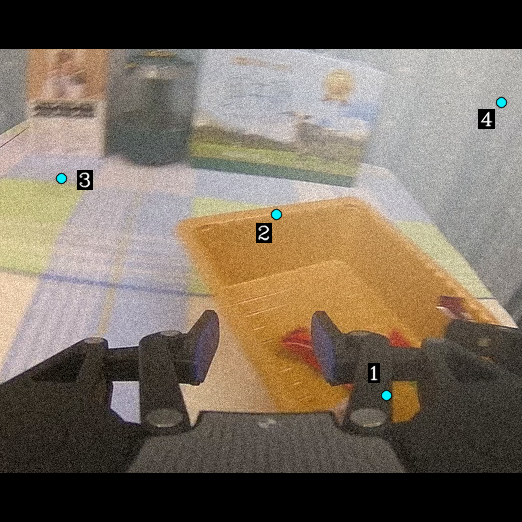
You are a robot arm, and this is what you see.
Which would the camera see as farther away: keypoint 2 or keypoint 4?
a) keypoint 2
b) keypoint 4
b

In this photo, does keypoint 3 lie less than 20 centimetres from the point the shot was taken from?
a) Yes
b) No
b

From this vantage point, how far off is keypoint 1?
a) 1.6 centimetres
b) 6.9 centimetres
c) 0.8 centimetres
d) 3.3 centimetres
b

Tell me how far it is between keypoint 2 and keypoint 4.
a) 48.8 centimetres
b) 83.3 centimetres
b

